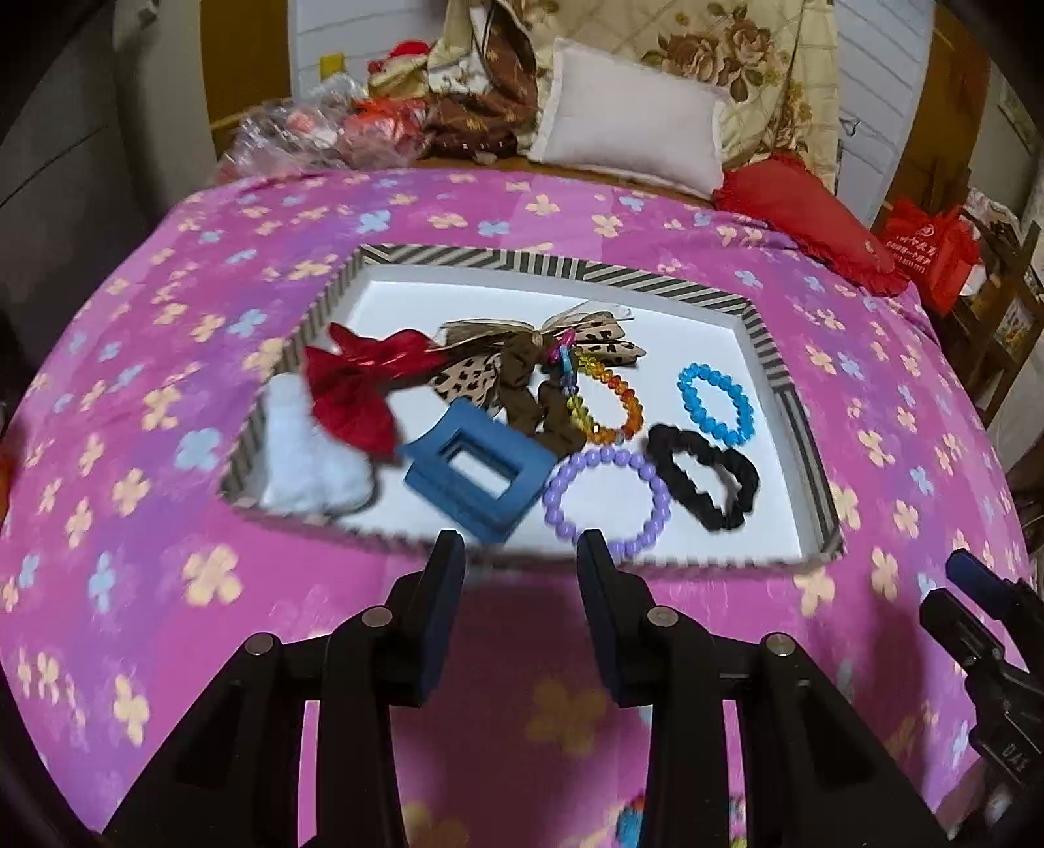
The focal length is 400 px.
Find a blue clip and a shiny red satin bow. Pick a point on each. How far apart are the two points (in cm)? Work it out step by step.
Blue clip: at (465, 428), depth ~ 20.0 cm
Shiny red satin bow: at (346, 381), depth ~ 19.3 cm
Difference in the image plane ~ 6.8 cm
Depth difference = 20.0 - 19.3 = 0.7 cm
Distance = sqrt(difference in the image plane**2 + depth difference**2) = sqrt(6.8**2 + 0.7**2) = 6.8 cm
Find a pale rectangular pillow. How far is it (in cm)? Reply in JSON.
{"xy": [618, 116], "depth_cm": 59.8}
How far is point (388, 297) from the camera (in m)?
0.296
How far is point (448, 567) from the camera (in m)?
0.100
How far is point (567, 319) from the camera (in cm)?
25.6
